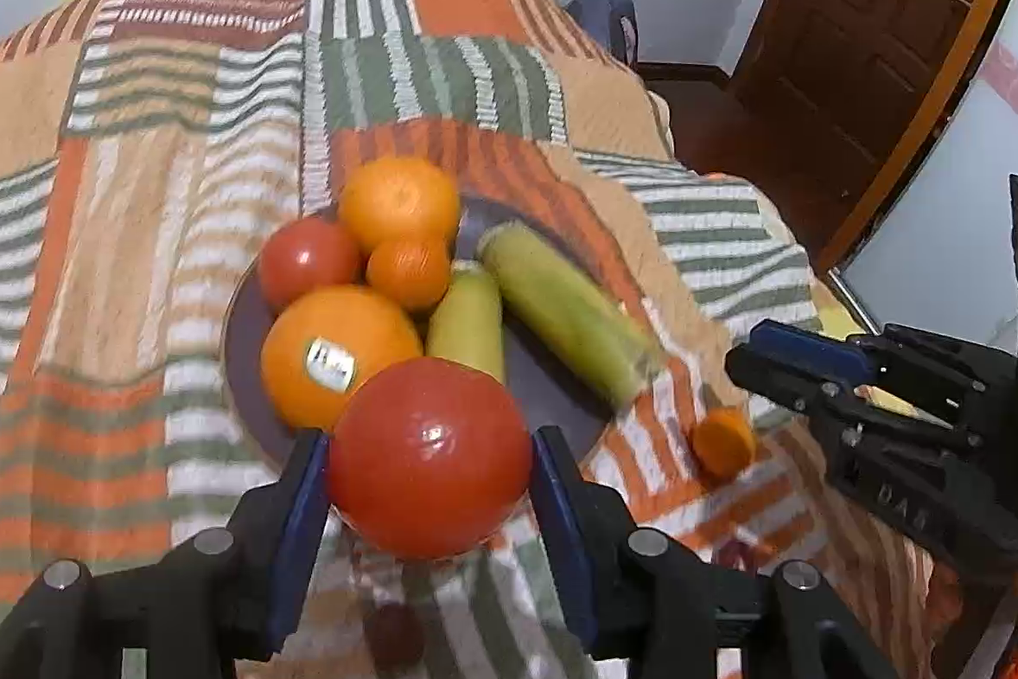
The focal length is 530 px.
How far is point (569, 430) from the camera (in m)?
0.225
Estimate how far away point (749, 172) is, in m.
1.543
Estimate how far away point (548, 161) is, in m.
0.392
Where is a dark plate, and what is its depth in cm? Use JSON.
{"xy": [553, 405], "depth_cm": 23.6}
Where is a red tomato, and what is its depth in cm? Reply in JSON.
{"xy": [429, 457], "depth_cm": 9.7}
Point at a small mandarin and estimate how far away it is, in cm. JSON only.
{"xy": [408, 271], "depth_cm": 22.9}
